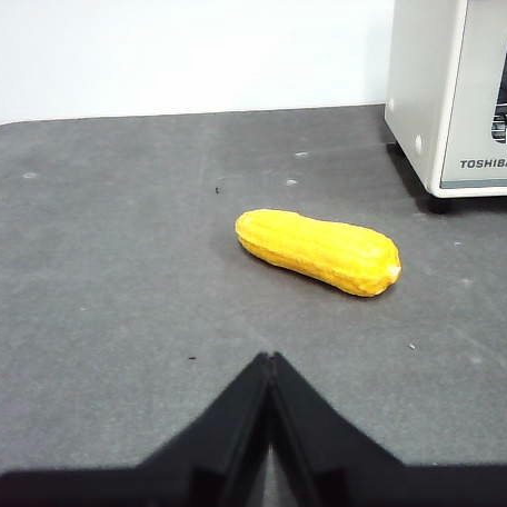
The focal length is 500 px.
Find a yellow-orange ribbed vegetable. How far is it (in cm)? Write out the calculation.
Pixel: (318, 252)
Endpoints: (309, 275), (326, 222)
Size in pixels = sqrt((326 - 309)**2 + (275 - 222)**2) = 56 px
Physical size ~ 4.0 cm
Depth = focal length * physical size / size in pixels = 500 * 4.0 / 56 = 35.7 cm
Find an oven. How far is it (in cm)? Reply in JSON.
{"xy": [505, 96], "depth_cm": 37.5}
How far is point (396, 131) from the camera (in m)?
0.533
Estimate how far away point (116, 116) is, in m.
0.747
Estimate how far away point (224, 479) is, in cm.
7.3
